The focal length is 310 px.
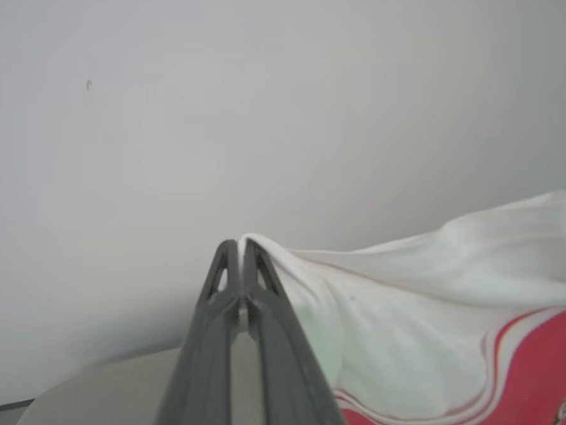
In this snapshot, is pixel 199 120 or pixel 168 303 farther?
pixel 168 303

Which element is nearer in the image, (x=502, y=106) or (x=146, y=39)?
(x=146, y=39)

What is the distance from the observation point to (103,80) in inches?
10.13

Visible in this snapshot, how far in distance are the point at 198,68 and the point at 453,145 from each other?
29.9 cm

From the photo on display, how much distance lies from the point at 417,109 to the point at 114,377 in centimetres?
49.9

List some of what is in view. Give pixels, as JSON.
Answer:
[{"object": "white sleeve", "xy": [409, 312]}]

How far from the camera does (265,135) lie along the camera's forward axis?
32.3 cm

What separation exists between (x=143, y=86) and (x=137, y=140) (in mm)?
58

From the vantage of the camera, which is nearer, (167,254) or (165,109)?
(165,109)

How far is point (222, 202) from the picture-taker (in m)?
0.376

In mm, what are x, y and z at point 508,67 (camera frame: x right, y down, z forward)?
(223, -144, 324)

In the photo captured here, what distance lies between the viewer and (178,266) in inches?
17.44

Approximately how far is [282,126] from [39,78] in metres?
0.235

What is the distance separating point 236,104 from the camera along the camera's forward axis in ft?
0.966

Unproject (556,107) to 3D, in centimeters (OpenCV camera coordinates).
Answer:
(30.7, -11.8, 37.1)

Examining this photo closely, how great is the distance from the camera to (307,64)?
0.929 feet

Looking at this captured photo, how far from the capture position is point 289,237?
1.460 feet

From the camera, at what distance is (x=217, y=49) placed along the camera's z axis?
258 mm
